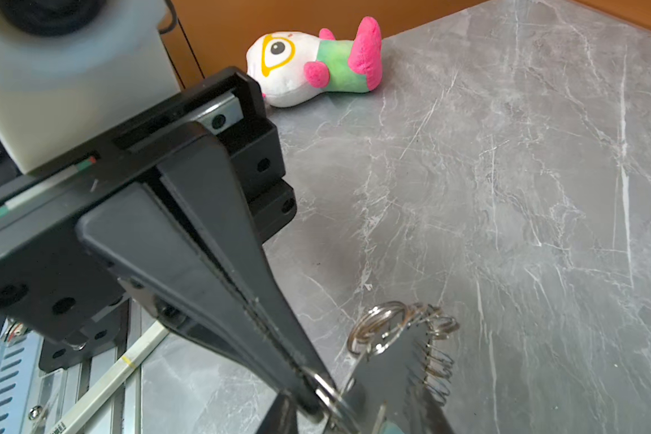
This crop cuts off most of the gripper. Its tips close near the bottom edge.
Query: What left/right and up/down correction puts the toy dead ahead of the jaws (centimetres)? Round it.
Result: 7 cm left / 1 cm up
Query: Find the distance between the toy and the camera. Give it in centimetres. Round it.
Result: Approximately 49 cm
